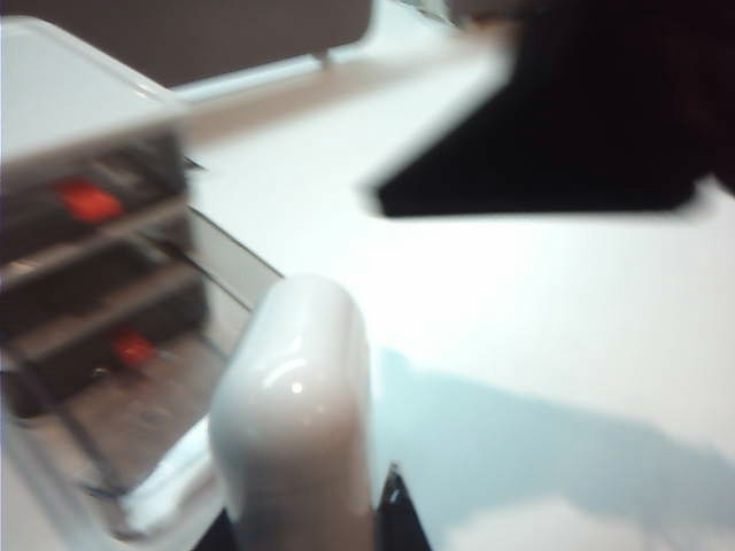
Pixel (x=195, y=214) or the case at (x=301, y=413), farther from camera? Pixel (x=195, y=214).
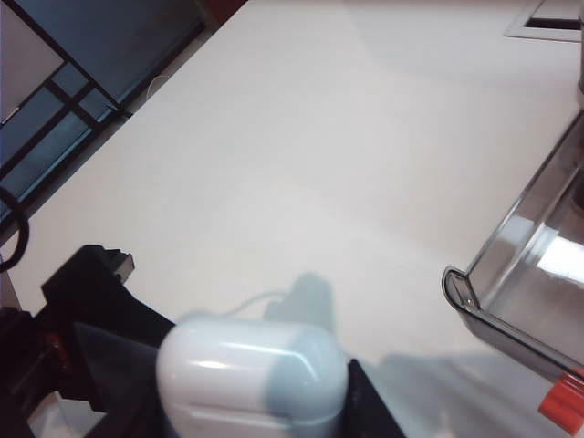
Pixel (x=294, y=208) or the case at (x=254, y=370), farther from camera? Pixel (x=294, y=208).
